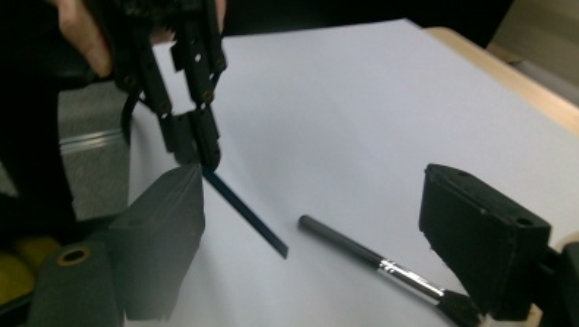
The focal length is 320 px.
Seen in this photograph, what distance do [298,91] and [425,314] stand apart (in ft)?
0.972

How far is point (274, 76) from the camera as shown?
44.9 centimetres

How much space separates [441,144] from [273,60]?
0.268 metres

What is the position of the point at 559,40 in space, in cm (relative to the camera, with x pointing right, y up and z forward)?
(110.5, 50.5, 130.7)

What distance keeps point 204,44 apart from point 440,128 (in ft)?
0.983

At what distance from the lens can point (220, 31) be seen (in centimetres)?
19.3

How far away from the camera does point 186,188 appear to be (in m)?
0.081

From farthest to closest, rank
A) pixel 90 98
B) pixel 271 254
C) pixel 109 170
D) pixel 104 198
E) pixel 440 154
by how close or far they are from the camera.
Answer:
pixel 90 98, pixel 109 170, pixel 104 198, pixel 440 154, pixel 271 254

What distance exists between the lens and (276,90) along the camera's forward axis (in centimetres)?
42.5

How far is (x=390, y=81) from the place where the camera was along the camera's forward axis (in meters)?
0.451

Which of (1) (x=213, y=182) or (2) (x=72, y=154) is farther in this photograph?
(2) (x=72, y=154)

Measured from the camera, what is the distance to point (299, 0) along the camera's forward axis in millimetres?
808

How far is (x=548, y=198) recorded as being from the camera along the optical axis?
310mm

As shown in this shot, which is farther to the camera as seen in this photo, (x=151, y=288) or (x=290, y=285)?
(x=290, y=285)

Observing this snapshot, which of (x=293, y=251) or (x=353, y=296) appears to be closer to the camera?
(x=353, y=296)

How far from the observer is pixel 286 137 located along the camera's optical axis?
35.8 cm

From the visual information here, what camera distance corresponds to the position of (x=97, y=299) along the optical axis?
0.048 meters

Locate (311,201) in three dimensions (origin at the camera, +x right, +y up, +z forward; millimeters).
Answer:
(20, -35, 295)

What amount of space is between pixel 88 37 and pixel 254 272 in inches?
7.36

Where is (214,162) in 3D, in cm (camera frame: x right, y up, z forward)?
(-4.8, 0.1, 20.2)

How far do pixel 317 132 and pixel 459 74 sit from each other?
265 millimetres

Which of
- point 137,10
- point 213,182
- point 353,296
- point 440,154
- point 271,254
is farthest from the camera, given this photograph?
point 440,154

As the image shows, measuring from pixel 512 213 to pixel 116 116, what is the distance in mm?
1719
